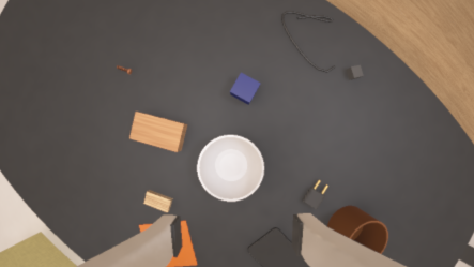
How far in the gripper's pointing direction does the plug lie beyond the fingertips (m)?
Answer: Around 0.269 m to go.
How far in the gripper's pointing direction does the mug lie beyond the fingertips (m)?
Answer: Around 0.217 m to go.
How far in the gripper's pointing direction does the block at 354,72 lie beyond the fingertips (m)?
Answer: Around 0.259 m to go.
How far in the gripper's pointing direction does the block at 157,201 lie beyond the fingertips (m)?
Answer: Around 0.271 m to go.
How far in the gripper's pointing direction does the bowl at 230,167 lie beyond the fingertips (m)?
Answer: Around 0.280 m to go.
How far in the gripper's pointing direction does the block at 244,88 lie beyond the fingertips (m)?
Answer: Around 0.245 m to go.
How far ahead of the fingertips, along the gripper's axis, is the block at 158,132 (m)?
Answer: 0.252 m forward.
